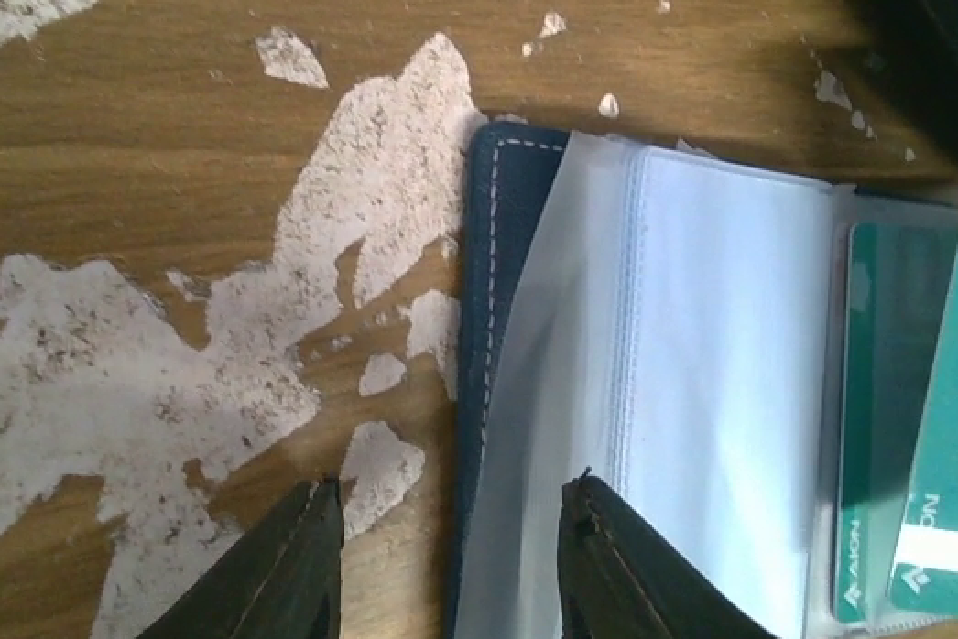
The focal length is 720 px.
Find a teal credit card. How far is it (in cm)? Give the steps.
Location: (900, 264)
Edge pixels: (886, 614), (903, 226)
Size in the image = sqrt((903 - 886)^2 + (614 - 226)^2) = 388 px
Real size ≈ 8.4 cm
Distance from the camera = focal length * real size / size in the image = 720 * 8.4 / 388 = 15.6 cm
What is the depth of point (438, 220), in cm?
11.3
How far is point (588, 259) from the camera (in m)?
0.110
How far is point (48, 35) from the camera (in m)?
0.086
